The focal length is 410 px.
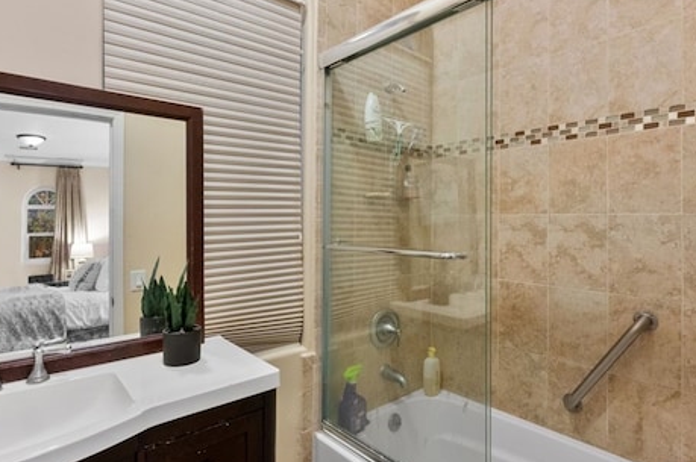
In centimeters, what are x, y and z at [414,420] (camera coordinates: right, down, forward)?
(25, 70, 154)

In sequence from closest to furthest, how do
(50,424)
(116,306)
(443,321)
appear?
(50,424) < (116,306) < (443,321)

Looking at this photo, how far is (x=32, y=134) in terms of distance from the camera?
44.1 inches

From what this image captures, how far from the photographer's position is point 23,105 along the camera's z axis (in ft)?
3.60

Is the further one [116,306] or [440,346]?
[440,346]

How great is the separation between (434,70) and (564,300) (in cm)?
101

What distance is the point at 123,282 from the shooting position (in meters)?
1.25

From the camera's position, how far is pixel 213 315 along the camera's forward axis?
4.59 ft

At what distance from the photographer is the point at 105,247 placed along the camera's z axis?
122cm

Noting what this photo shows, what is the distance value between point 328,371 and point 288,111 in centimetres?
105

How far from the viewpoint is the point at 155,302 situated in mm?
1272

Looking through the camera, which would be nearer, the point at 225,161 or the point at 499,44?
the point at 225,161

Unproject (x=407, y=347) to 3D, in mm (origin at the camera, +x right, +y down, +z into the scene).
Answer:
(239, 462, 1640)

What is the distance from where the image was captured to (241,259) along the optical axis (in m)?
1.46

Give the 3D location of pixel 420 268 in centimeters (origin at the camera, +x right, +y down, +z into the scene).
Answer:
(28, 14, 155)

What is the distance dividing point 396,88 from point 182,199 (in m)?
0.87

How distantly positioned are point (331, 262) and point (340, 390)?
0.52 m

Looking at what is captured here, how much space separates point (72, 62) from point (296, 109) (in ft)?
2.29

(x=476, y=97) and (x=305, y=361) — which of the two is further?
(x=305, y=361)

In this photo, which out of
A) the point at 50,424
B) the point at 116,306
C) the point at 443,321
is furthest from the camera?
the point at 443,321

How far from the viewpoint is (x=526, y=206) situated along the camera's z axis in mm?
1691

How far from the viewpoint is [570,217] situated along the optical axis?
1.56 meters

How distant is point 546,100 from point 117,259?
1.63 meters
